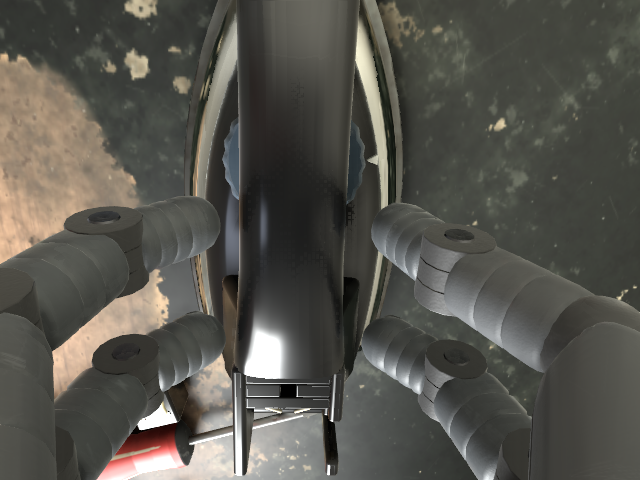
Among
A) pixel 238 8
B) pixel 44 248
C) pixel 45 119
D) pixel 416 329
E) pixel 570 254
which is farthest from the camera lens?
pixel 570 254

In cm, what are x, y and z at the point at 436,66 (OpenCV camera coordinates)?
(5.4, -8.0, 21.7)

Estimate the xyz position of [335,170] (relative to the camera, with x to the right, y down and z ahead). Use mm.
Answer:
(4, -18, 119)

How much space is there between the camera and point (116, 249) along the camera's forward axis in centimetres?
9.8

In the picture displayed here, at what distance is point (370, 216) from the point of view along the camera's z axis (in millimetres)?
194

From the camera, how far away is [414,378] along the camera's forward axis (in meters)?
0.127

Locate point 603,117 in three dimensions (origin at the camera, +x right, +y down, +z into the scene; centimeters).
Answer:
(13.8, -5.9, 22.8)

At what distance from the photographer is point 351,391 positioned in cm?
27.6

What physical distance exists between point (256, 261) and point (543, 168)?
0.174m

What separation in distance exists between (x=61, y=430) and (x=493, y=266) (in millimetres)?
93

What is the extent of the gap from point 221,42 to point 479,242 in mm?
139

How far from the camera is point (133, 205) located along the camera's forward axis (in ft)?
0.764

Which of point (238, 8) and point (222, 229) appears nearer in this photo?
point (238, 8)

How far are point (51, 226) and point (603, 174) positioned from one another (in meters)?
0.279

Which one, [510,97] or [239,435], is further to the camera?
[510,97]

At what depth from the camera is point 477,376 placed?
0.119m

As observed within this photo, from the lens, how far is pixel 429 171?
233mm

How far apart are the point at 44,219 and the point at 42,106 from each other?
0.055m

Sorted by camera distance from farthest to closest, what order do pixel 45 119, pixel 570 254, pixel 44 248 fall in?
pixel 570 254, pixel 45 119, pixel 44 248

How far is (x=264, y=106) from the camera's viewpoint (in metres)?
0.113

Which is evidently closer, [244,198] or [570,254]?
[244,198]

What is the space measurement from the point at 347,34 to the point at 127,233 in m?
0.068

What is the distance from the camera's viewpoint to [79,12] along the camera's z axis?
203 millimetres
